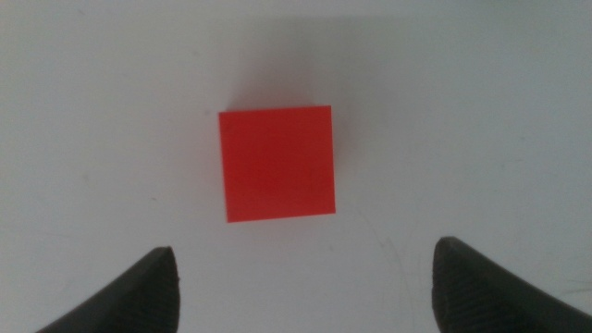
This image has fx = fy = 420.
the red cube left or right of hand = Left.
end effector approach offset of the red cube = 6.9 cm.
